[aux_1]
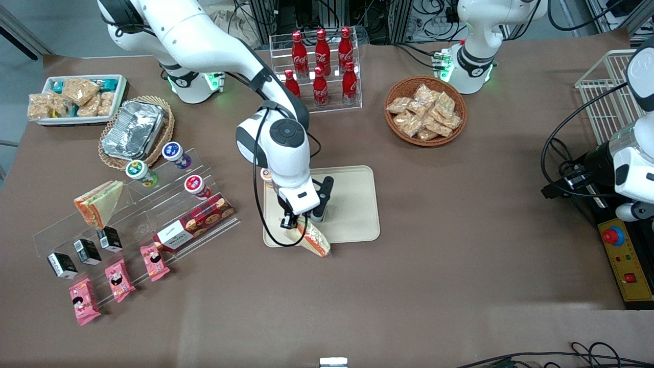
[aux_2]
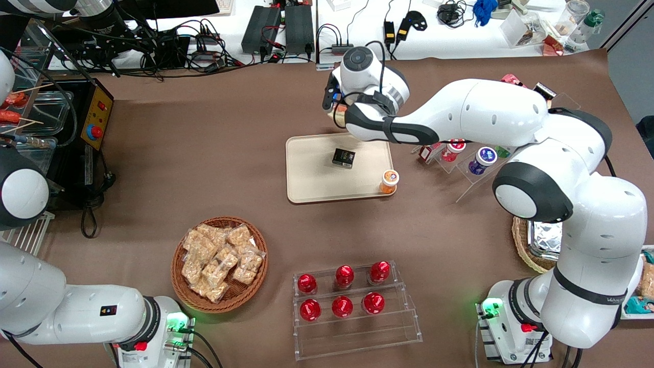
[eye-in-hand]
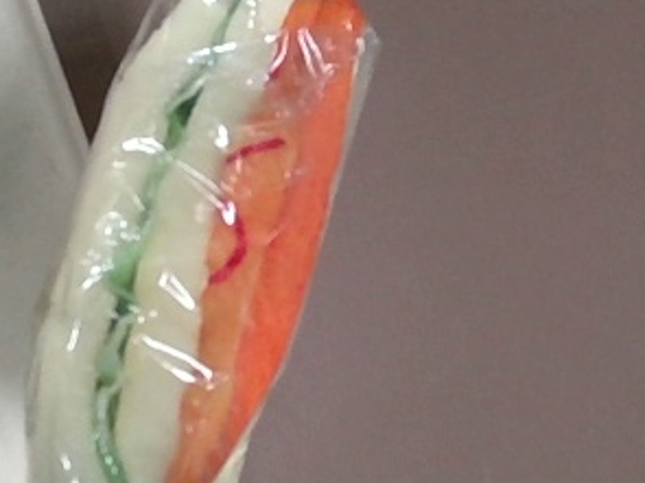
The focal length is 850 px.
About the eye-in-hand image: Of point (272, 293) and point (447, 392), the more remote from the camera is point (447, 392).
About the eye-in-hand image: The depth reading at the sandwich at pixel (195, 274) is 15.3 cm.
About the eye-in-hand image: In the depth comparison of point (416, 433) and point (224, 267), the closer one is point (224, 267).
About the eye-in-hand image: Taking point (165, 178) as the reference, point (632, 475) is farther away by 24.7 cm.
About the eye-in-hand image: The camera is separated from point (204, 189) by 15.9 cm.
